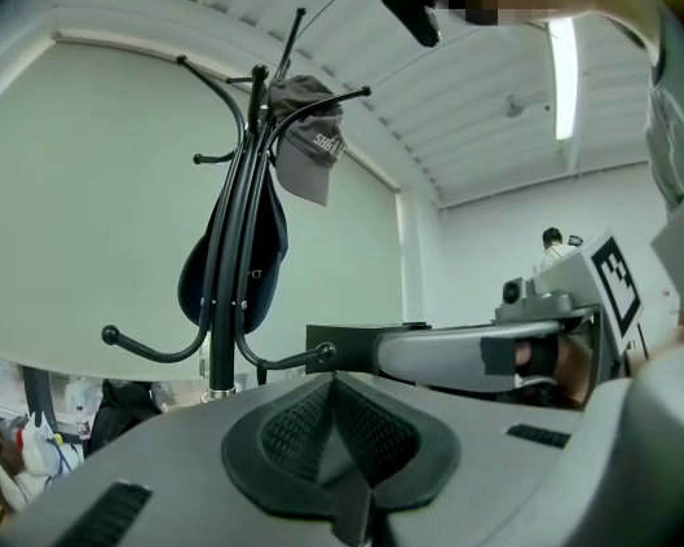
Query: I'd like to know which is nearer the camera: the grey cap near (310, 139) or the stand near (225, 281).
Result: the stand
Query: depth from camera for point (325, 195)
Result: 14.3 in
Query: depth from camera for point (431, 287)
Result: 81.9 in
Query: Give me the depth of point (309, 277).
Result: 46.5 in
